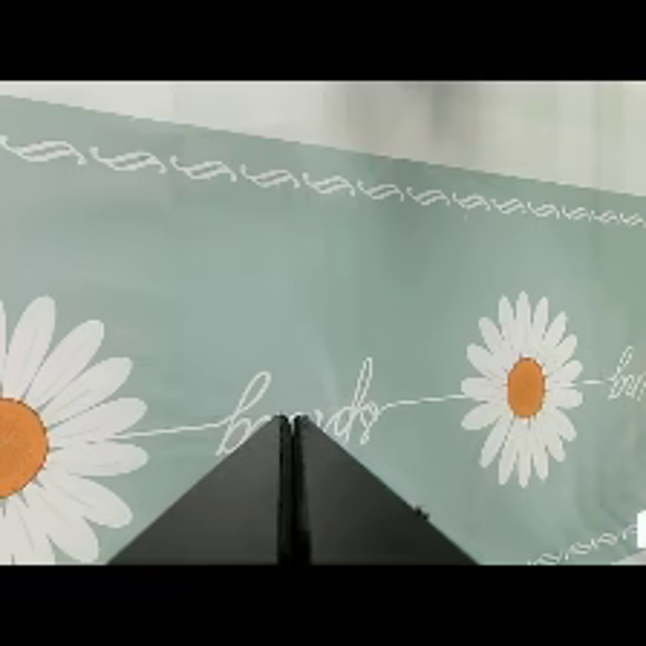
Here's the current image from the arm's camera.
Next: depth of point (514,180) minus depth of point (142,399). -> ~5.4 in
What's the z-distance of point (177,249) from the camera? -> ~11.9 in
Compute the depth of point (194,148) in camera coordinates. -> ~12.1 in
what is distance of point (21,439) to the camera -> ~10.4 in
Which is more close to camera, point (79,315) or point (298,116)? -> Point (79,315)
